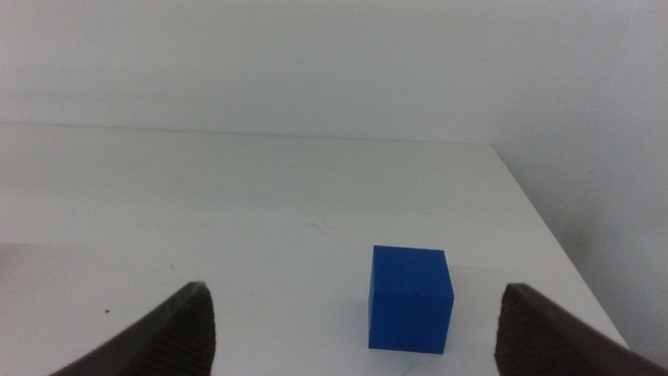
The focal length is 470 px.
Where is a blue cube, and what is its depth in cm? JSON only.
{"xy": [410, 298], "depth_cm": 28.6}
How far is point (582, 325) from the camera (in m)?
0.095
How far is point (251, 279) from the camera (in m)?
0.374
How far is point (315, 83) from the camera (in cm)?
61.6
